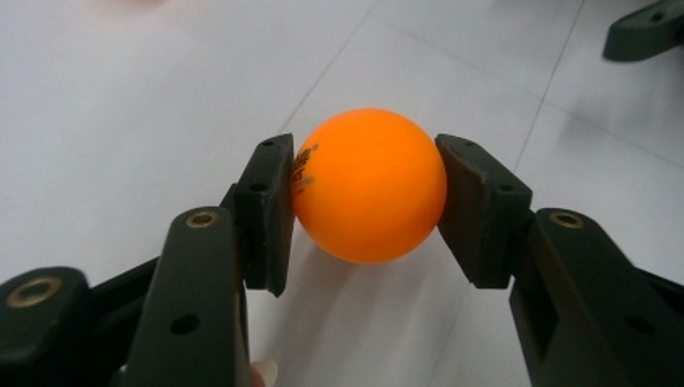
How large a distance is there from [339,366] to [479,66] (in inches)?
5.64

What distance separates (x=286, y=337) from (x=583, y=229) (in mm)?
91

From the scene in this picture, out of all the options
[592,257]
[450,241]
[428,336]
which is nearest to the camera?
[592,257]

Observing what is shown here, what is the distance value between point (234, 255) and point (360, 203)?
2.7 cm

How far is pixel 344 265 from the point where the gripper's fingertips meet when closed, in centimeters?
3.6

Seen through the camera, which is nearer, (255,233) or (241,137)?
(255,233)

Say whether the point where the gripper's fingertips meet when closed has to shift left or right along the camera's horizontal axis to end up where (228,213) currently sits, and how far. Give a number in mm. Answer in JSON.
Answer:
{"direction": "left", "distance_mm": 29}

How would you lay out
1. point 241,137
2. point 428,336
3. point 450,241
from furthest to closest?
point 241,137
point 428,336
point 450,241

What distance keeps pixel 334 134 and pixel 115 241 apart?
0.095m

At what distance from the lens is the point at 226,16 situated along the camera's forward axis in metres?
0.162

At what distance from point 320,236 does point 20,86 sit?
0.489ft

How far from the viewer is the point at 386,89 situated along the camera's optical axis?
15.5 cm

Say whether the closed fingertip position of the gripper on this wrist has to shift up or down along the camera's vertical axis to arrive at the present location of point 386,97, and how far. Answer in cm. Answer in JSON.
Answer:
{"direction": "up", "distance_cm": 3.8}

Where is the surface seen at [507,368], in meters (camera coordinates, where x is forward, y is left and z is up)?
(0.118, -0.056, -0.060)

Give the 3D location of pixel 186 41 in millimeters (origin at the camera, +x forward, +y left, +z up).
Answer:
(155, 70, 68)

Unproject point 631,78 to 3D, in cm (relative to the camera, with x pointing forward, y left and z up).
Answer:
(17.0, -14.2, 5.7)

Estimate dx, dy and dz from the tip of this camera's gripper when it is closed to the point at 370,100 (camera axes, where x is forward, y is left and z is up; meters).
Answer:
(0.045, -0.008, 0.036)

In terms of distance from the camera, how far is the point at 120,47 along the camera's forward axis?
5.96 inches

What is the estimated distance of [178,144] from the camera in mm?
137

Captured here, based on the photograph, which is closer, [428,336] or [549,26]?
[428,336]

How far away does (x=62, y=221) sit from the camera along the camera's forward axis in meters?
0.123

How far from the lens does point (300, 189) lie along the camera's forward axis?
0.079m

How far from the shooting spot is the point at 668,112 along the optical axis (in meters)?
0.164

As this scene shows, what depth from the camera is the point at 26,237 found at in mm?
120

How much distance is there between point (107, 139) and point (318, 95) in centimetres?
8.6

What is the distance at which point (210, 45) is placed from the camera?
6.13 inches

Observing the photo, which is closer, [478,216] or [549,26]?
[478,216]
